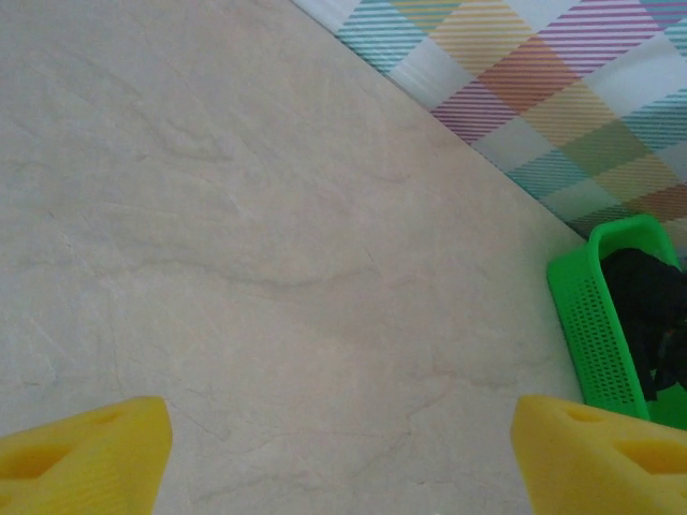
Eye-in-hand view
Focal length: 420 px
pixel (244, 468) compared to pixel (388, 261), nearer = pixel (244, 468)
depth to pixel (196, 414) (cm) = 35.6
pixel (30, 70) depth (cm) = 34.7
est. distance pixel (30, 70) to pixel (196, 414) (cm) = 32.0
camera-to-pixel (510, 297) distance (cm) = 60.9
